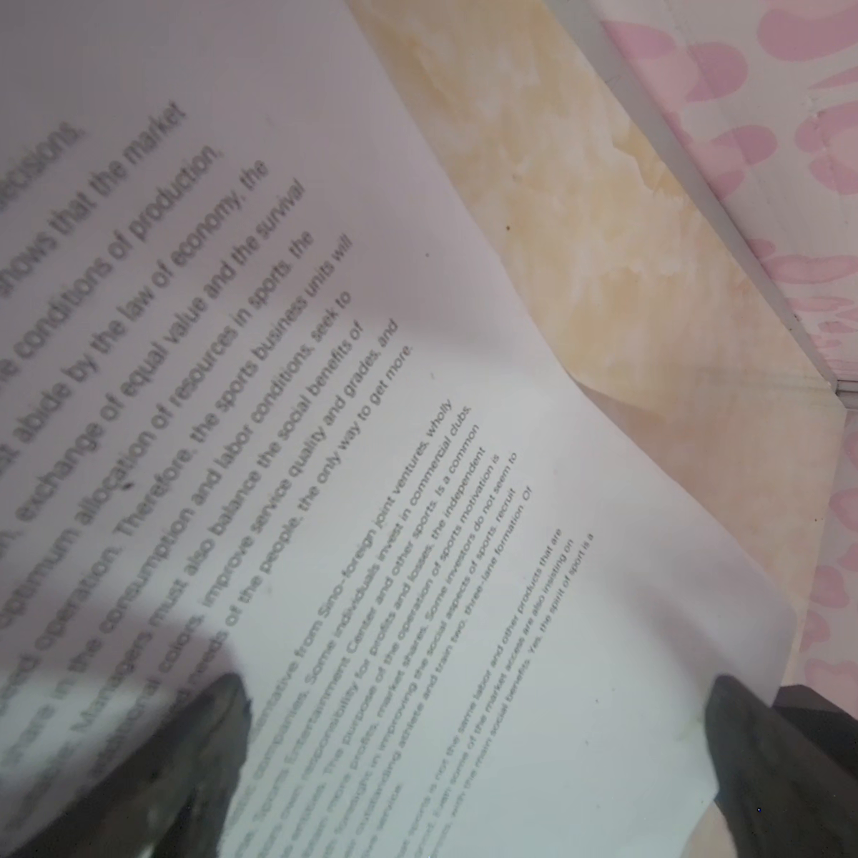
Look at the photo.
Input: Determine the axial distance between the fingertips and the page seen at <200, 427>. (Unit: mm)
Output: 16 mm.
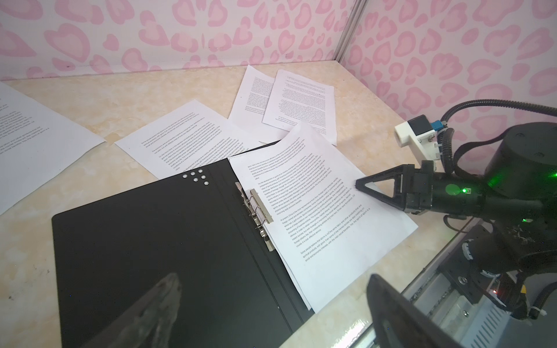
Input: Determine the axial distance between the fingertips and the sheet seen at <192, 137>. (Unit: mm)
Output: 363 mm.
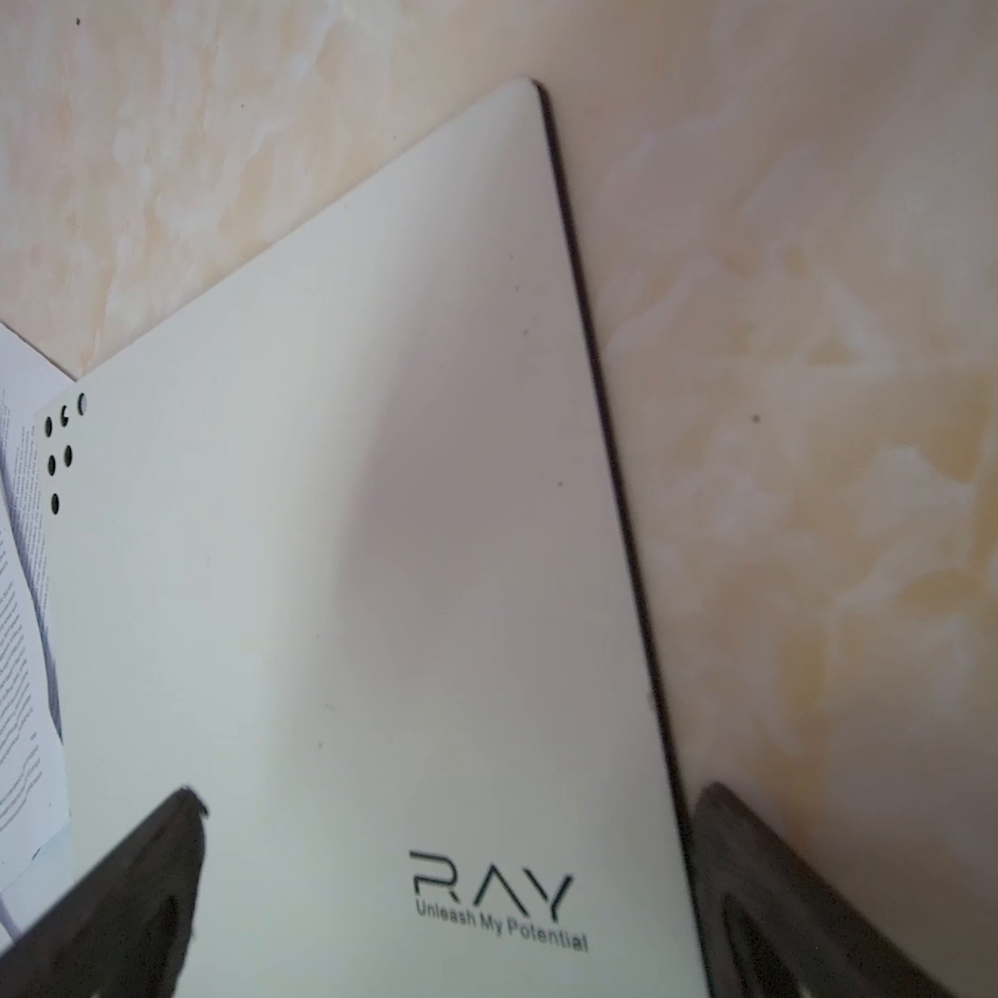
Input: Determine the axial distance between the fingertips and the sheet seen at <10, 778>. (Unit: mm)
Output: 171 mm.
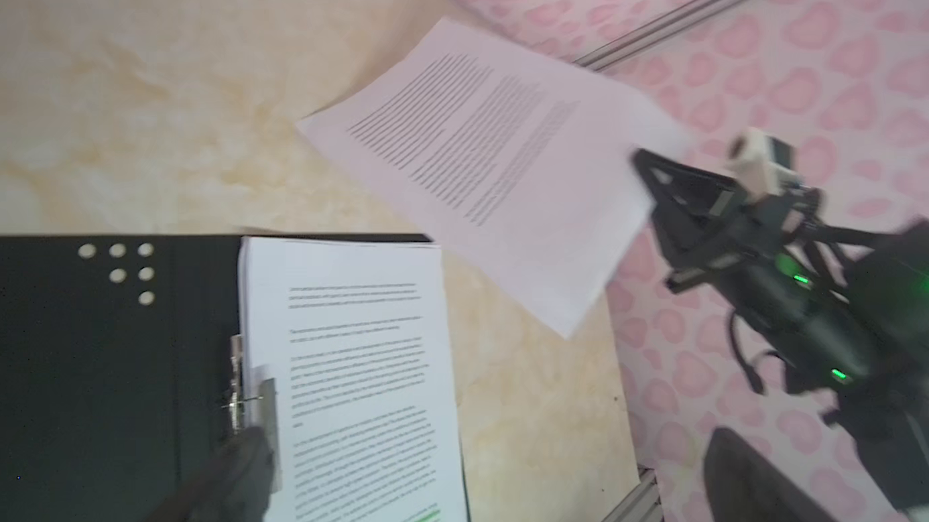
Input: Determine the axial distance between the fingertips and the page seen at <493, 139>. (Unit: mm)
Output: 329 mm.
